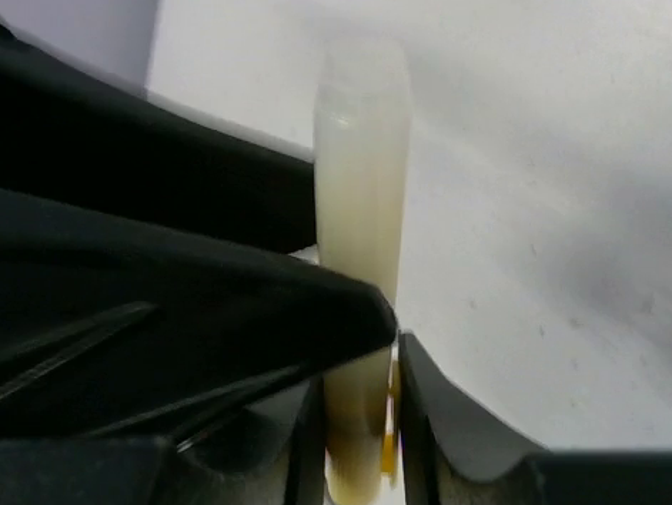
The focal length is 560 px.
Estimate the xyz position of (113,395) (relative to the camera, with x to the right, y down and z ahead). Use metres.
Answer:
(-0.033, 0.021, 0.084)

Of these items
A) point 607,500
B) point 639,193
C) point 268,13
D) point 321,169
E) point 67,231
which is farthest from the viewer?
point 268,13

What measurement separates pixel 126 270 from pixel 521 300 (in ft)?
0.62

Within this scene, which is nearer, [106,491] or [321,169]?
[106,491]

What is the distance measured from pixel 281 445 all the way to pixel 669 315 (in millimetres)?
161

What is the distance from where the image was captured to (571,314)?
0.21 meters

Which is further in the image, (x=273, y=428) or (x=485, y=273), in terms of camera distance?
(x=485, y=273)

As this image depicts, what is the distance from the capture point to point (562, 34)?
211 mm

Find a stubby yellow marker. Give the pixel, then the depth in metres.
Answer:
(363,199), 0.094 metres

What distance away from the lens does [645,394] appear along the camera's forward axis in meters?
0.19

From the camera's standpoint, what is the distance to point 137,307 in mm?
76

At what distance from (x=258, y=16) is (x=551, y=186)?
258 mm

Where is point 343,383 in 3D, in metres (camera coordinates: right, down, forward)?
(0.001, 0.025, 0.109)

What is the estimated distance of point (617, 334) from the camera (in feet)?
0.65

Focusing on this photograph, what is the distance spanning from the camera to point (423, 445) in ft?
0.24

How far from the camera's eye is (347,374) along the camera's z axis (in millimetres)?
107

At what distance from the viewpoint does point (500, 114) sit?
0.23 metres

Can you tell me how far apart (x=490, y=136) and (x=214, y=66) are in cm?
27.7
